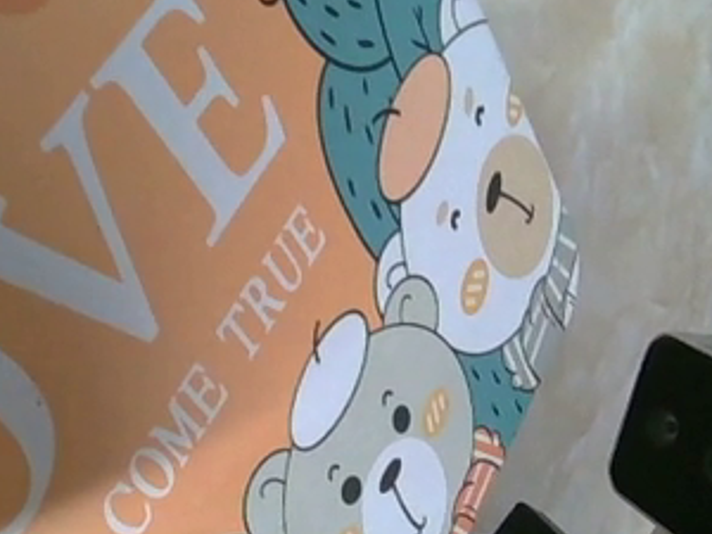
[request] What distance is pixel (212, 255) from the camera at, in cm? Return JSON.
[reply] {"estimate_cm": 10.3}
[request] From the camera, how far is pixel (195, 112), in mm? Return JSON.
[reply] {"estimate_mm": 100}
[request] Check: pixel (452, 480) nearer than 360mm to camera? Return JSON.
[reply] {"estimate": true}
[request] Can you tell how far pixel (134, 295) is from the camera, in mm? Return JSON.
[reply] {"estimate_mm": 95}
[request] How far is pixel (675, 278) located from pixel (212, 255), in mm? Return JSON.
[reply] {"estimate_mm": 356}
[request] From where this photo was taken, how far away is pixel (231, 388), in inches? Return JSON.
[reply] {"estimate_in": 4.2}
